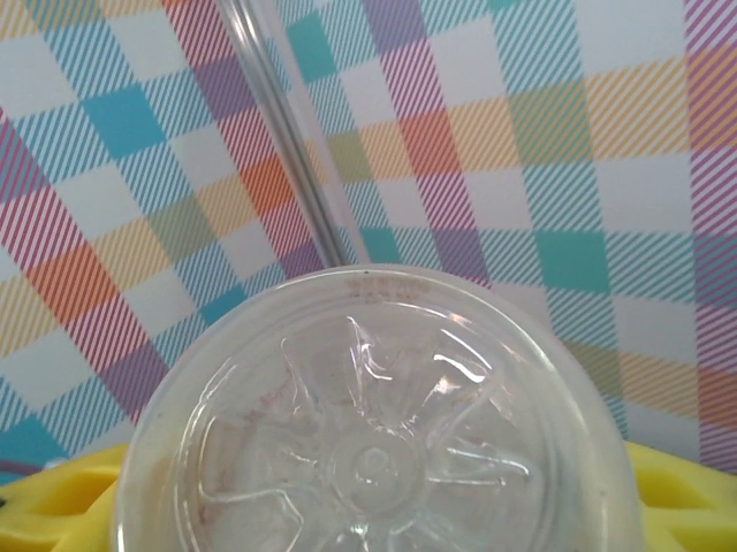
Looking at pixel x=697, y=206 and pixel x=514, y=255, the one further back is pixel x=514, y=255.
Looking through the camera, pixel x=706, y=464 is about 58 centimetres away.
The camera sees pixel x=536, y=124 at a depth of 52 centimetres.
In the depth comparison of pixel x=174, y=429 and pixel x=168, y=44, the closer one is pixel x=174, y=429.
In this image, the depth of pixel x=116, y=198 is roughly 66 centimetres.
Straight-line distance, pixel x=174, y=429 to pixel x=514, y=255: 61 centimetres.
